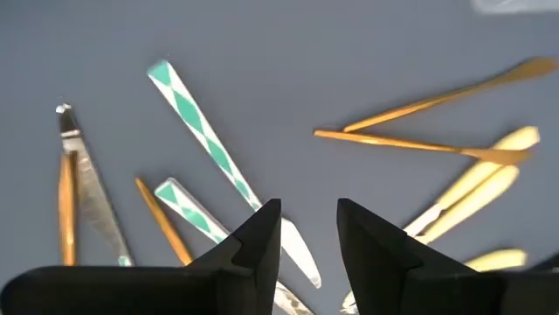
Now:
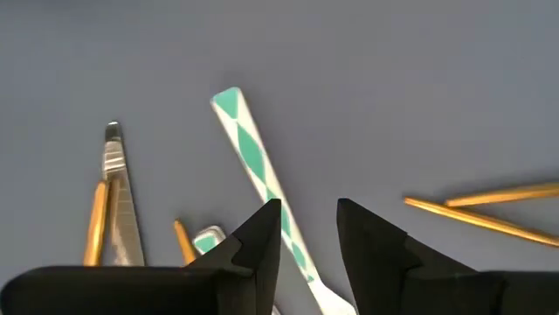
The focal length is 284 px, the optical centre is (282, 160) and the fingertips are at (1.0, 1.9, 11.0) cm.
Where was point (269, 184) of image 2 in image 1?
[208, 135]
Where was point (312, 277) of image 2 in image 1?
[256, 204]
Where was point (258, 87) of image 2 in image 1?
[184, 56]
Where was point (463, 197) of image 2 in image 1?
[356, 122]
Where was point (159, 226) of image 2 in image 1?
[122, 184]
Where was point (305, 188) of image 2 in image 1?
[237, 133]
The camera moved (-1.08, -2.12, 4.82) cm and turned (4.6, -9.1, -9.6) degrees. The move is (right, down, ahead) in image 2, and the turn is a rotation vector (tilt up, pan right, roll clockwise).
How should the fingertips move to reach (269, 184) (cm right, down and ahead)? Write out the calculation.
Same point in image 1: (208, 135)
Lens distortion: small
With the camera's turn undone = (208, 135) rotated by (-4.6, 9.1, 9.6) degrees = (258, 150)
Disparity in y = 150 - 184 = -34 px
Pixels from centre = 150 - 160 = -10 px
Depth = (focal length × move down - pixels from centre × move ahead) / disparity = (284 × (-2.12) - (-10) × 4.82) / (-34) = (-602.08 - (-48.2)) / (-34) = -553.88 / (-34) = 16.3 cm
Right of the camera = (x - centre x) × depth / focal length = (269 - 282) × 16.3 / 284 = -0.7 cm
Down from the camera = (y - centre y) × depth / focal length = (184 - 160) × 16.3 / 284 = 1.4 cm
From the fingertips = (right, down, depth) - fingertips = (-0.7, 1.4, 16.3) - (1.0, 1.9, 11.0) = (-1.7, -0.5, 5.3) cm
Between the fingers? no
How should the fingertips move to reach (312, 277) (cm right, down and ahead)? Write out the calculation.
Same point in image 1: (256, 204)
Lens distortion: small
With the camera's turn undone = (256, 204) rotated by (-4.6, 9.1, 9.6) degrees = (292, 226)
Disparity in y = 226 - 277 = -51 px
Pixels from centre = 226 - 160 = 66 px
Depth = (focal length × move down - pixels from centre × move ahead) / disparity = (284 × (-2.12) - 66 × 4.82) / (-51) = (-602.08 - 318.12) / (-51) = -920.2 / (-51) = 18.0 cm
Right of the camera = (x - centre x) × depth / focal length = (312 - 282) × 18.0 / 284 = 1.9 cm
Down from the camera = (y - centre y) × depth / focal length = (277 - 160) × 18.0 / 284 = 7.4 cm
From the fingertips = (right, down, depth) - fingertips = (1.9, 7.4, 18.0) - (1.0, 1.9, 11.0) = (0.9, 5.5, 7.0) cm
Between the fingers? no
